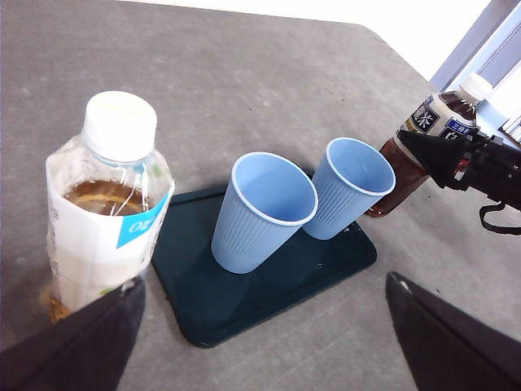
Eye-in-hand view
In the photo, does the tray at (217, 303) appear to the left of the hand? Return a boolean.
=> True
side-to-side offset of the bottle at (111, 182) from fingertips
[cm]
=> 7.6 centimetres left.
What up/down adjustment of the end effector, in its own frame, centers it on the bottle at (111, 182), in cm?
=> 1.4 centimetres up.
